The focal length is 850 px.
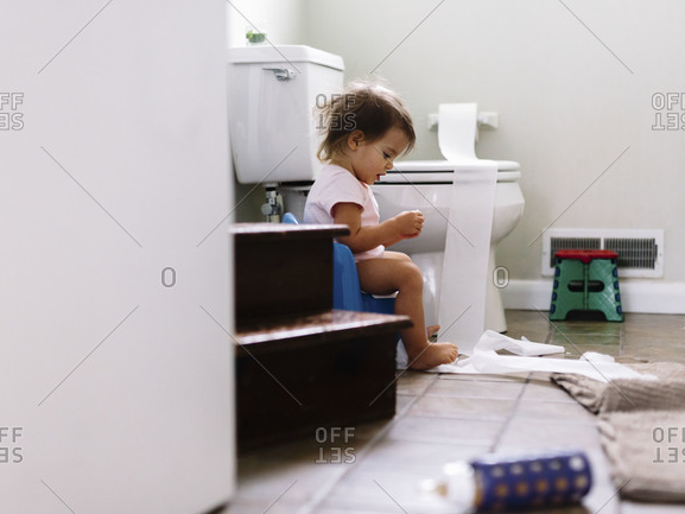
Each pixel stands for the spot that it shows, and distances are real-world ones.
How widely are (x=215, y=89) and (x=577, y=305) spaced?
1785 millimetres

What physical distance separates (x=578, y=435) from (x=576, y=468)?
0.34 metres

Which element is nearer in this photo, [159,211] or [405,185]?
[159,211]

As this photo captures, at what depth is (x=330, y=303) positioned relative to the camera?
148 centimetres

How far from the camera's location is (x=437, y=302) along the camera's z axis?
6.96 feet

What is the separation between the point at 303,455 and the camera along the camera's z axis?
121 cm

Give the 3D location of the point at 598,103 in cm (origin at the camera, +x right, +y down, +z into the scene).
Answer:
(81, -48, 269)

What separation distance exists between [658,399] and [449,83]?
1.63 metres

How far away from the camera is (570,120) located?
2710mm

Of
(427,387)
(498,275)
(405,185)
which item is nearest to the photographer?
(427,387)

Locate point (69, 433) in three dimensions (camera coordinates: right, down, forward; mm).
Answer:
(-285, 185, 893)

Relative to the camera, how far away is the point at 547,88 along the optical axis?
2.72 meters

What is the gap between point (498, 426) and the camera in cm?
134

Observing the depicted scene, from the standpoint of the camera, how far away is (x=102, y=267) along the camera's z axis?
35.7 inches

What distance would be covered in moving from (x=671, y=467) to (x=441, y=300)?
40.7 inches

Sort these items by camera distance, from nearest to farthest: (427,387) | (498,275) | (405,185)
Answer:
(427,387) < (405,185) < (498,275)

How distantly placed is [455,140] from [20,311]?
6.46 feet

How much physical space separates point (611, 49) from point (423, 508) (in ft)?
6.77

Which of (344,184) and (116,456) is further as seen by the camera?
(344,184)

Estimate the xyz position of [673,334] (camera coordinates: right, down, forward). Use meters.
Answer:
(0.87, 0.20, 2.24)

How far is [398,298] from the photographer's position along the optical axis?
1761 mm

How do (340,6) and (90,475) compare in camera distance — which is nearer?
(90,475)

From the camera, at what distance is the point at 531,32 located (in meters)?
2.71
